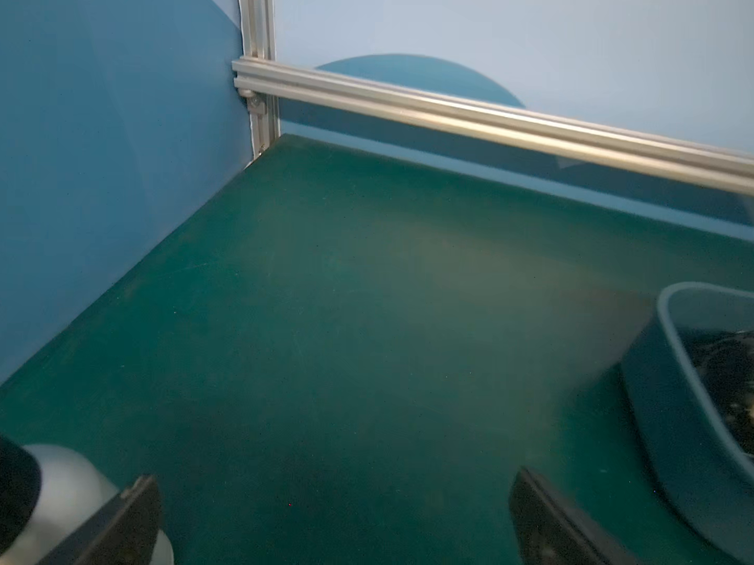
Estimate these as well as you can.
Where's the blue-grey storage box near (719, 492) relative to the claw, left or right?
Right.
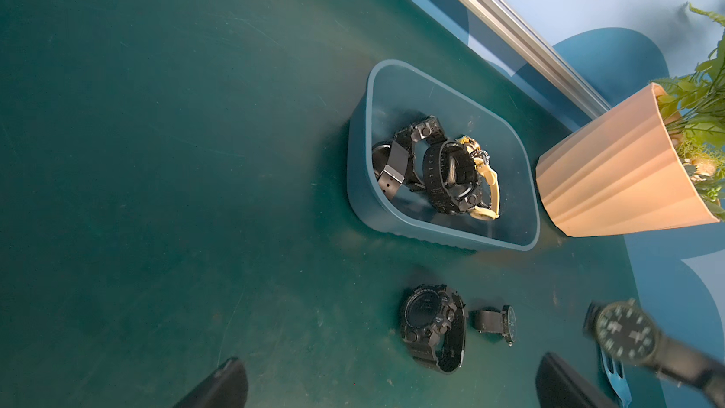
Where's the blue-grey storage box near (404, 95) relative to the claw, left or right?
Right.
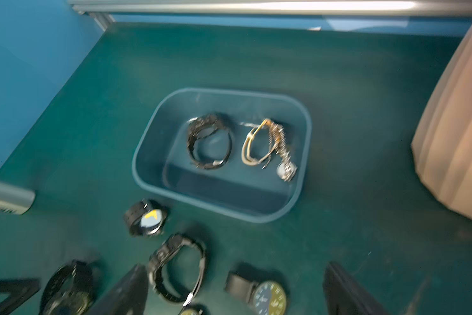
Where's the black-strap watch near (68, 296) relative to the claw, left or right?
Left.
